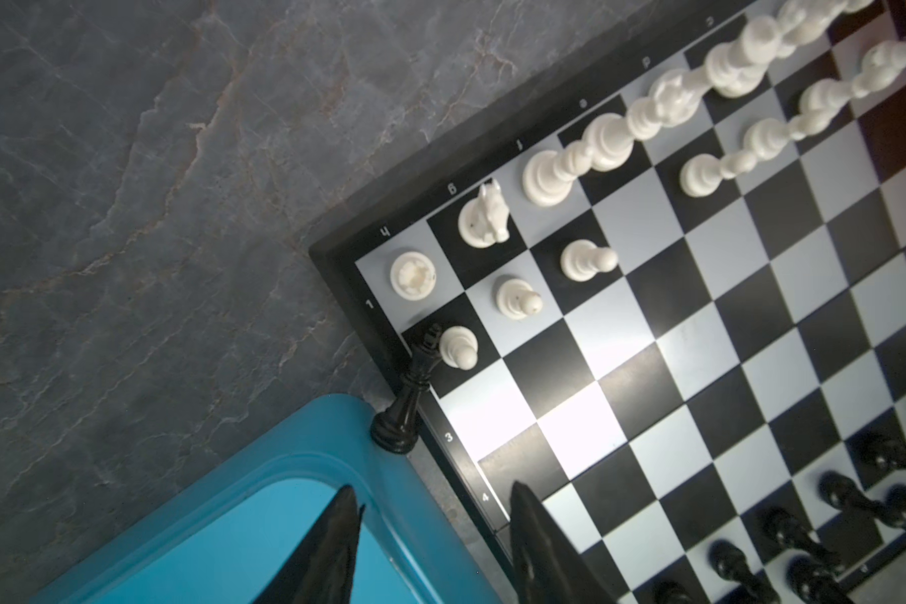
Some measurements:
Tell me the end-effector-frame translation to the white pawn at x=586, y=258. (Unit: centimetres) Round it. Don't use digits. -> Six centimetres to the right, then four centimetres up, then six centimetres forward
